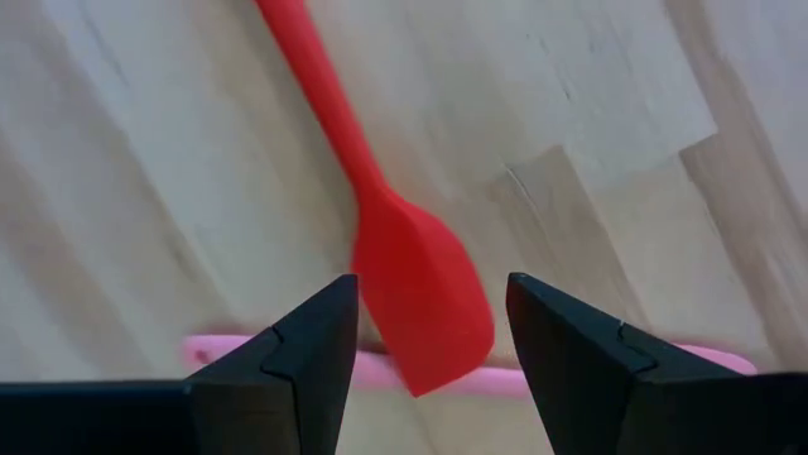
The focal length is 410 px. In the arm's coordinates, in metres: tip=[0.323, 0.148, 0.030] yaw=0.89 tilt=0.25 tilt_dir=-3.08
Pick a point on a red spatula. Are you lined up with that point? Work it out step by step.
Red spatula: at (410, 285)
Going straight down, the gripper lands at: (449, 265)
Offset right in the image: about -0.013 m
Offset up in the image: about -0.006 m
Image right, in the arm's axes = (cos(yaw), sin(yaw)) = (cos(0.89), sin(0.89)) = (0.629, 0.777)
Image up, in the arm's axes = (-sin(yaw), cos(yaw)) = (-0.777, 0.629)
Move = offset right * image right + offset up * image up = -0.013 * (0.629, 0.777) + (-0.006) * (-0.777, 0.629) = (-0.004, -0.014) m
Target = tip + move = (0.323, 0.148) + (-0.004, -0.014) = (0.319, 0.134) m
Length of the move = sqrt((-0.004)^2 + (-0.014)^2) = 0.015 m
Lined up (within 0.02 m)? 0.015 < 0.02, so yes
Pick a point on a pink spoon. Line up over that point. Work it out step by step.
Pink spoon: at (366, 367)
Going straight down, the gripper lands at: (449, 265)
Offset right in the image: about -0.030 m
Offset up in the image: about -0.040 m
Image right, in the arm's axes = (cos(yaw), sin(yaw)) = (cos(0.89), sin(0.89)) = (0.629, 0.777)
Image up, in the arm's axes = (-sin(yaw), cos(yaw)) = (-0.777, 0.629)
Move = offset right * image right + offset up * image up = -0.030 * (0.629, 0.777) + (-0.040) * (-0.777, 0.629) = (0.012, -0.048) m
Target = tip + move = (0.323, 0.148) + (0.012, -0.048) = (0.335, 0.100) m
Length of the move = sqrt(0.012^2 + (-0.048)^2) = 0.049 m
Lined up before moving (within 0.02 m)? 0.049 >= 0.02, so no
